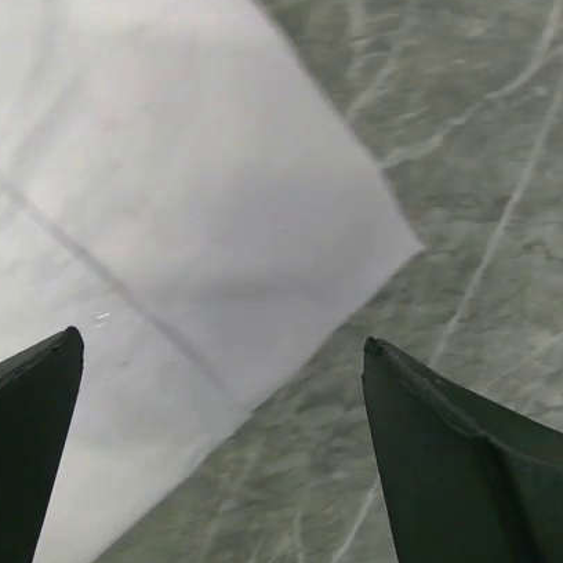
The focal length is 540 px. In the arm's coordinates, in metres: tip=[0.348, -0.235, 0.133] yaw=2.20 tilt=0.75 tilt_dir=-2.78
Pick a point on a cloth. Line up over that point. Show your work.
Cloth: pixel (58, 137)
Spot straight below the gripper: (179, 287)
Offset right in the image ≈ -0.048 m
Offset up in the image ≈ 0.063 m
Image right, in the arm's axes = (cos(yaw), sin(yaw)) = (cos(2.20), sin(2.20)) = (-0.589, 0.808)
Image up, in the arm's axes = (-sin(yaw), cos(yaw)) = (-0.808, -0.589)
Move = offset right * image right + offset up * image up = -0.048 * (-0.589, 0.808) + 0.063 * (-0.808, -0.589) = (-0.023, -0.076) m
New position = tip + move = (0.348, -0.235) + (-0.023, -0.076) = (0.325, -0.311) m
Length of the move = sqrt((-0.023)^2 + (-0.076)^2) = 0.079 m
Already lined up (within 0.02 m)? 0.079 >= 0.02, so no
